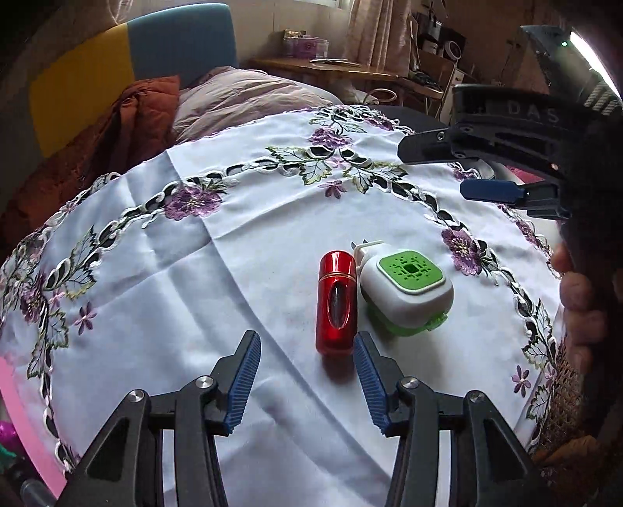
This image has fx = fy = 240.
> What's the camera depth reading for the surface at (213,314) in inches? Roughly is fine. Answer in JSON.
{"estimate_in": 6}
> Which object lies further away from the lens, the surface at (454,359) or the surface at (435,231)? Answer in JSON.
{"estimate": "surface at (435,231)"}
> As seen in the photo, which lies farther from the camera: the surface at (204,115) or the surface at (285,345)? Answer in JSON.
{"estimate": "surface at (204,115)"}
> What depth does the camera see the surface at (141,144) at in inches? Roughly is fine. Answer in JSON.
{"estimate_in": 14}
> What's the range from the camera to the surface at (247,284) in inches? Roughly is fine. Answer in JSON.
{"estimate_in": 7}
